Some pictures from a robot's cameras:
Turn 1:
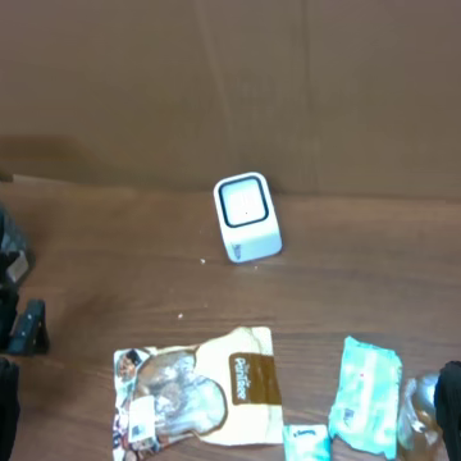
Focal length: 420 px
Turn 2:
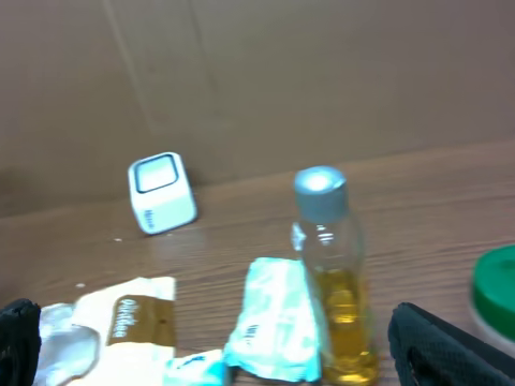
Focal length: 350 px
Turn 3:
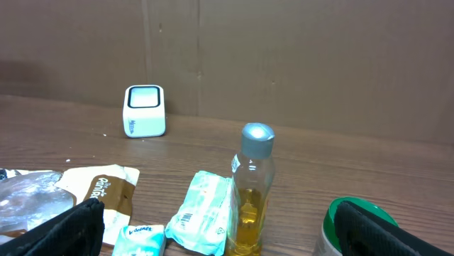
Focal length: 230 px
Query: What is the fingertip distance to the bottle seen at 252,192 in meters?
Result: around 0.13 metres
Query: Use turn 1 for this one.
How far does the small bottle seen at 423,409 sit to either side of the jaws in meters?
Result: 0.16 metres to the right
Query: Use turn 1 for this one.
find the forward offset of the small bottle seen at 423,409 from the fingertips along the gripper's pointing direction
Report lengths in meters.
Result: around 0.19 metres
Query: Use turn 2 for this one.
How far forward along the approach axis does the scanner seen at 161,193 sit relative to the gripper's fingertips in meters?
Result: around 0.41 metres
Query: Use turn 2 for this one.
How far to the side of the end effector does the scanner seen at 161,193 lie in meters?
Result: 0.10 metres to the left
